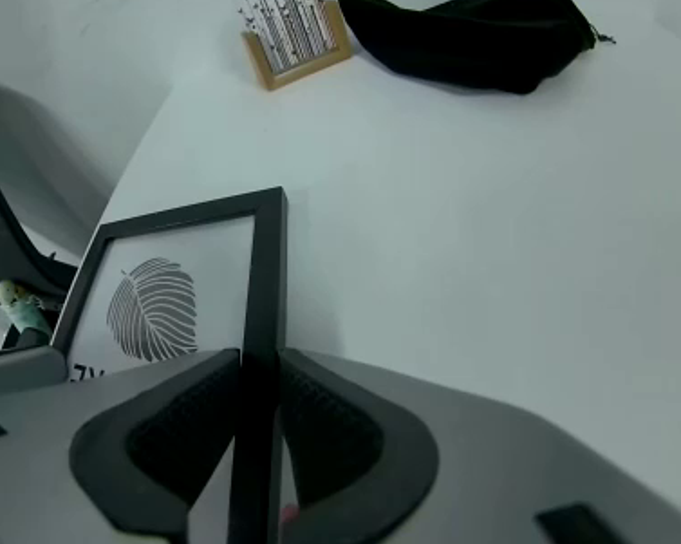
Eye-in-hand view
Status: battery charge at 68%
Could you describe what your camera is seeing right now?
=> I see a white table with a dark-framed leaf print near my gripper, a smaller light wood frame farther back, and a black cloth item beside it.
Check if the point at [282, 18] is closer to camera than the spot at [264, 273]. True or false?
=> False.
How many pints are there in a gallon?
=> Eight pints
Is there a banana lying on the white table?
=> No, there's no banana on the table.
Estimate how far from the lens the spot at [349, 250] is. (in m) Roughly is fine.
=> 0.15 metres.
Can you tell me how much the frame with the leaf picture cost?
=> I can't tell what that frame cost just from looking at it.
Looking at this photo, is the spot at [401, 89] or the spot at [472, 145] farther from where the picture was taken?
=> The spot at [401, 89].
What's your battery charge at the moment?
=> My battery charge is at 68%.
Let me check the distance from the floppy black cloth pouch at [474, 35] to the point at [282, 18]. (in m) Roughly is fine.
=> 0.18 metres.
